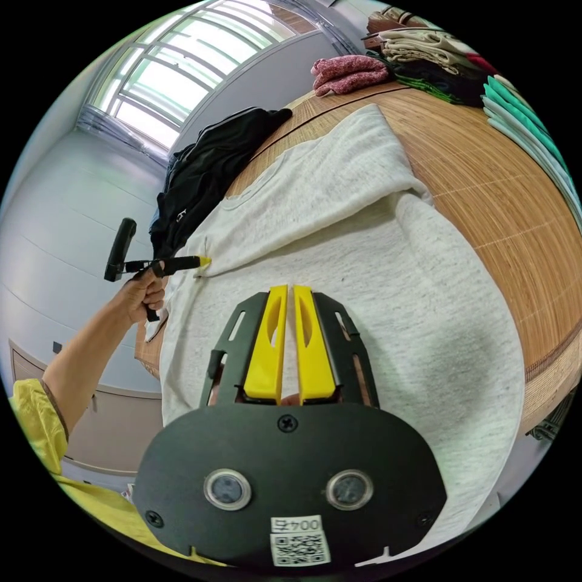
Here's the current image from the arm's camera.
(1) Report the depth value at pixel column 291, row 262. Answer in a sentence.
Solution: As far as I can tell, pixel column 291, row 262 is 21 centimeters from the camera.
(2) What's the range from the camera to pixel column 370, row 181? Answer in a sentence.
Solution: Along the camera's viewing axis, pixel column 370, row 181 is 14 centimeters out.
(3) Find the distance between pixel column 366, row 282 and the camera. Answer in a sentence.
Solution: From where the picture was taken, pixel column 366, row 282 is about 14 centimeters away.
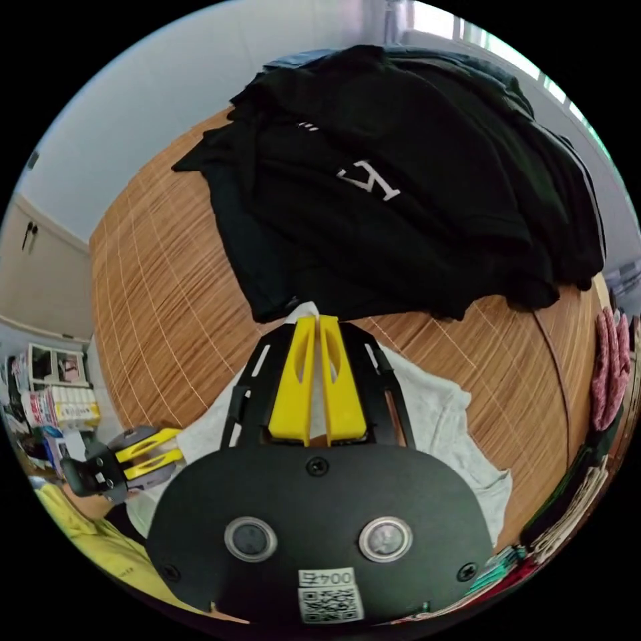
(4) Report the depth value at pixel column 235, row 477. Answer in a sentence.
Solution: As far as I can tell, pixel column 235, row 477 is 4 centimeters from the camera.
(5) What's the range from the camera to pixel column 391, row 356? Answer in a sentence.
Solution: Along the camera's viewing axis, pixel column 391, row 356 is 19 centimeters out.
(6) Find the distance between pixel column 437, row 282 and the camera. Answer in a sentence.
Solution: From where the picture was taken, pixel column 437, row 282 is about 17 centimeters away.
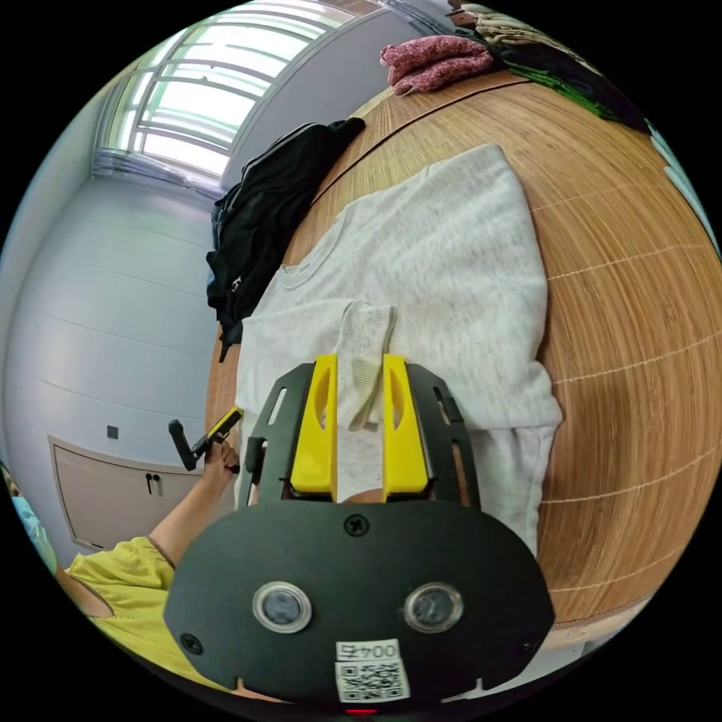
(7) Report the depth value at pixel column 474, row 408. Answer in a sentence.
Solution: As far as I can tell, pixel column 474, row 408 is 11 centimeters from the camera.
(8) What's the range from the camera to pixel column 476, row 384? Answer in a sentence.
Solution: Along the camera's viewing axis, pixel column 476, row 384 is 11 centimeters out.
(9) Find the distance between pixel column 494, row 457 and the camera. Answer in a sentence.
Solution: From where the picture was taken, pixel column 494, row 457 is about 10 centimeters away.
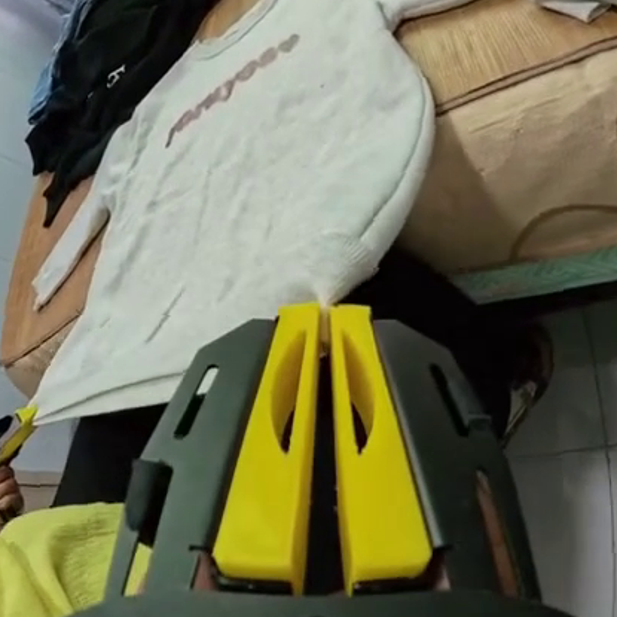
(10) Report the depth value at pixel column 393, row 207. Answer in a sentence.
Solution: As far as I can tell, pixel column 393, row 207 is 32 centimeters from the camera.
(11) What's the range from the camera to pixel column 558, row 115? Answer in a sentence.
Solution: Along the camera's viewing axis, pixel column 558, row 115 is 28 centimeters out.
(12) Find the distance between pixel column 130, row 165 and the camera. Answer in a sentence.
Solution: From where the picture was taken, pixel column 130, row 165 is about 81 centimeters away.
